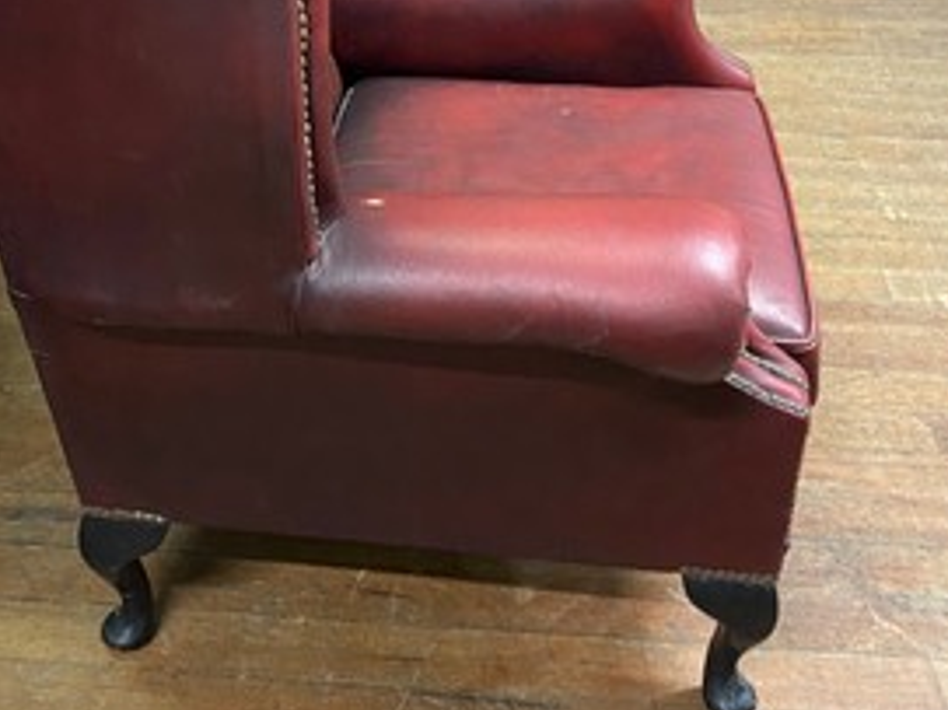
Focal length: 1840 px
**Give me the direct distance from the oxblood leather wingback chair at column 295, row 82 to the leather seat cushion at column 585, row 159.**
0.43m

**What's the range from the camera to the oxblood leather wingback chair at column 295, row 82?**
1.57m

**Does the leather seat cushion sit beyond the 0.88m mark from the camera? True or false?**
true

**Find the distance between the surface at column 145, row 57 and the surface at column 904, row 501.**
1.05m

